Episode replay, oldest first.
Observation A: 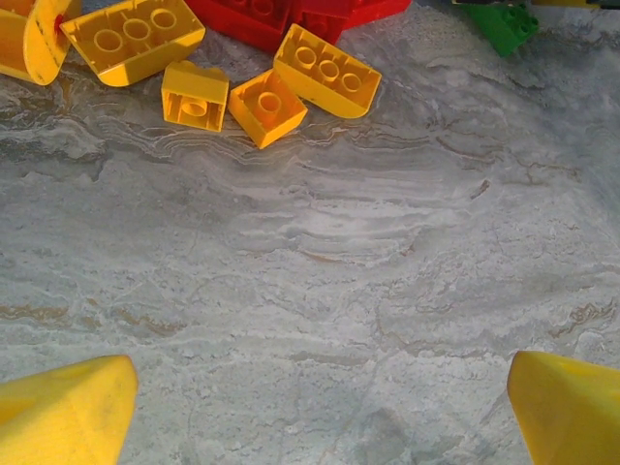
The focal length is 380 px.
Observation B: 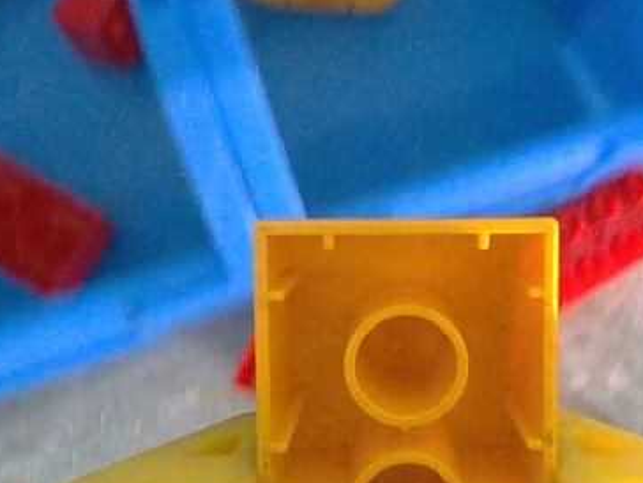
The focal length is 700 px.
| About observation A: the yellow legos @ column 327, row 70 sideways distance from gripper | Right by 0.5 cm |
